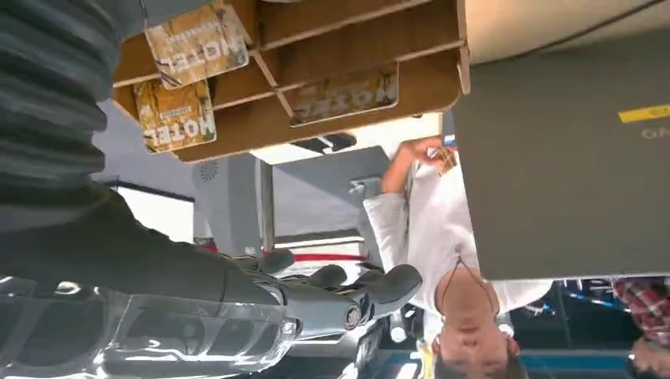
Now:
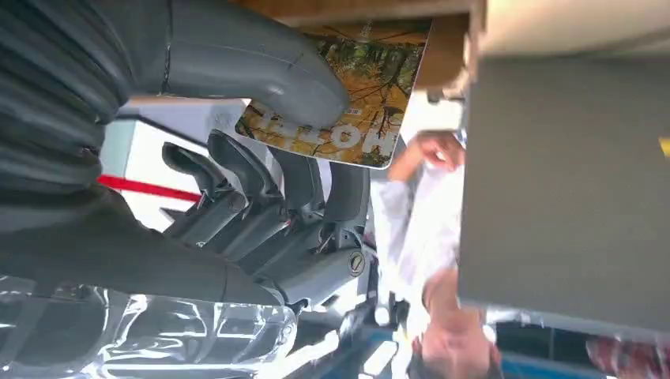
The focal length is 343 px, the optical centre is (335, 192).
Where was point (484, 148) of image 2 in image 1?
[474, 146]
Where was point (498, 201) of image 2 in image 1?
[497, 189]
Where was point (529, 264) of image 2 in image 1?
[536, 236]
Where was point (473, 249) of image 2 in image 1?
[486, 233]
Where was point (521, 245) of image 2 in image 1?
[525, 222]
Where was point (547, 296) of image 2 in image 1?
[558, 260]
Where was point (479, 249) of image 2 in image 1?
[491, 233]
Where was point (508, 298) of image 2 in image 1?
[526, 269]
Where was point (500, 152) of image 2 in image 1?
[488, 147]
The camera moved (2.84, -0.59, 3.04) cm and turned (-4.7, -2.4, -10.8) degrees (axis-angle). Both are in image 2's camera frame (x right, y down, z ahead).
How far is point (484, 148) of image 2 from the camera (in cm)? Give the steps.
Same point in image 1: (474, 146)
Lens distortion: small
Corrected for the turn = (474, 146) rotated by (4.7, 2.4, 10.8) degrees = (502, 145)
Disparity in x = 502 - 484 = 18 px
Pixels from centre = 502 - 335 = 167 px
Depth = (focal length * move right - pixels from centre * move ahead) / disparity = (343 * 2.84 - 167 * 3.04) / 18 = (974.12 - 507.68) / 18 = 466.44 / 18 = 25.9 cm
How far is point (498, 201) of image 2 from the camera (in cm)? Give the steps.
Same point in image 1: (497, 189)
Lens distortion: small
Corrected for the turn = (497, 189) rotated by (4.7, 2.4, 10.8) degrees = (515, 193)
Disparity in x = 515 - 498 = 17 px
Pixels from centre = 515 - 335 = 180 px
Depth = (focal length * move right - pixels from centre * move ahead) / disparity = (343 * 2.84 - 180 * 3.04) / 17 = (974.12 - 547.2) / 17 = 426.92 / 17 = 25.1 cm
